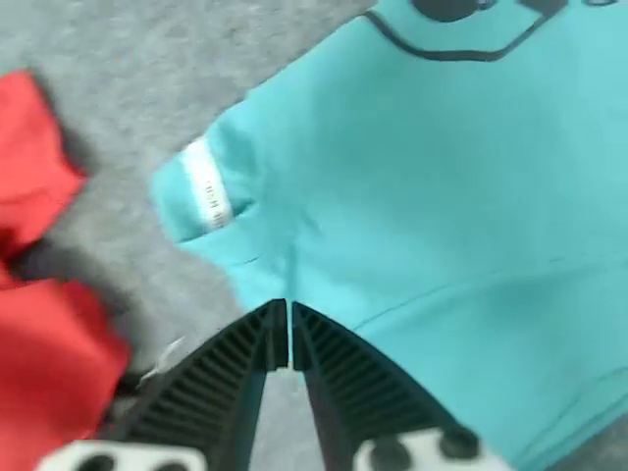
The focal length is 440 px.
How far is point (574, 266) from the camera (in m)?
0.189
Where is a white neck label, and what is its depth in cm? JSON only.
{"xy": [206, 191], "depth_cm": 20.2}
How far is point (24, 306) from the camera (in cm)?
19.9
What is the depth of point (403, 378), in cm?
9.6
